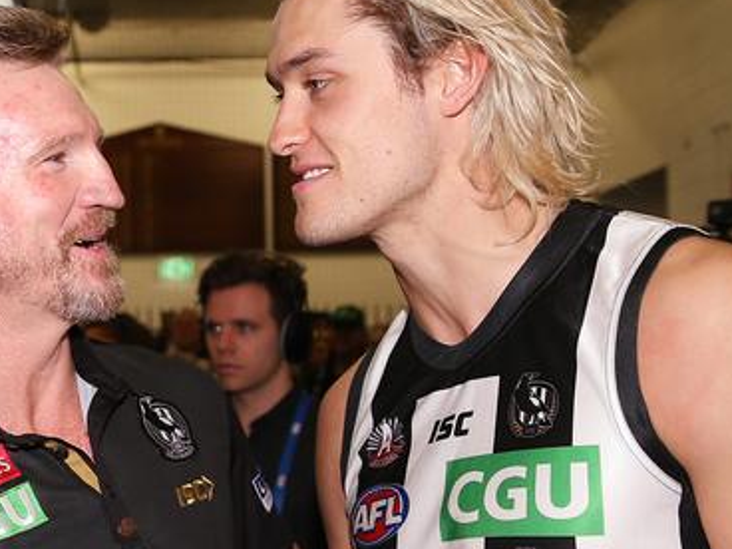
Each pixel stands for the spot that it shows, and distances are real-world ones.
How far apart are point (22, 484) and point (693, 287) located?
0.94m

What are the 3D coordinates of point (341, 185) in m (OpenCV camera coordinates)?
(-0.04, -0.13, 1.77)

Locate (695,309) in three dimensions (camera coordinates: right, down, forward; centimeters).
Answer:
(40, 4, 147)

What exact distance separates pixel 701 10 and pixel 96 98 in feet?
17.7

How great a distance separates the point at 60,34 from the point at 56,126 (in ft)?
0.71

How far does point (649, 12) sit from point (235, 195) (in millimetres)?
4142

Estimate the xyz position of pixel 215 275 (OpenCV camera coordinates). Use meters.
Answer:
(-0.56, 0.00, 4.43)

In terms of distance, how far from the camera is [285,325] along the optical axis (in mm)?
4209

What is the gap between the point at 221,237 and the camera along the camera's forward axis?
10791 mm

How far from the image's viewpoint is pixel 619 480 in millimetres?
1486

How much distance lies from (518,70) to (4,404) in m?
0.93

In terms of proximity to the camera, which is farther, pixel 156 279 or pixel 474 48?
pixel 156 279

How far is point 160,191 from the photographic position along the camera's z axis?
35.5 ft

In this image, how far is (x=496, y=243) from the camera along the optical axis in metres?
1.75

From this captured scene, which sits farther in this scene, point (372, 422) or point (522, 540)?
point (372, 422)

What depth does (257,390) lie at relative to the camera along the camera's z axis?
4.13m

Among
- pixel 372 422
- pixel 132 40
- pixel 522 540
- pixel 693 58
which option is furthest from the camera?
pixel 132 40

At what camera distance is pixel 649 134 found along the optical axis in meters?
8.65

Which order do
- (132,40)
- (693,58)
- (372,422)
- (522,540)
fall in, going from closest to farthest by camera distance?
(522,540) → (372,422) → (693,58) → (132,40)

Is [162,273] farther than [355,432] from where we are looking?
Yes

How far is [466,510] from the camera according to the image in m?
1.59

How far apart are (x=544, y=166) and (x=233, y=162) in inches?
365

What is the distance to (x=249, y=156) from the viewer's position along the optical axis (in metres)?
10.9
